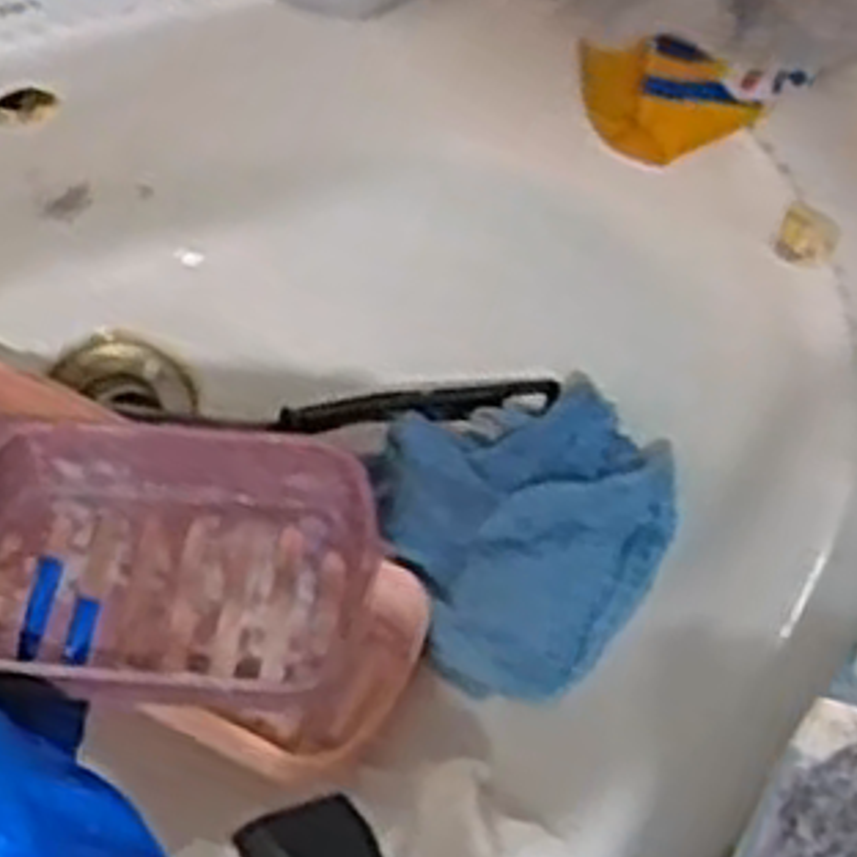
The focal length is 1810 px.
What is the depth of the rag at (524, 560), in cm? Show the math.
Edges: (562, 385), (560, 695)
Actual size ~ 10.9 cm
Size in pixels = sqrt((562 - 560)**2 + (695 - 385)**2) = 310 px
Distance from the camera = focal length * actual size / size in pixels = 1810 * 10.9 / 310 = 63.6 cm
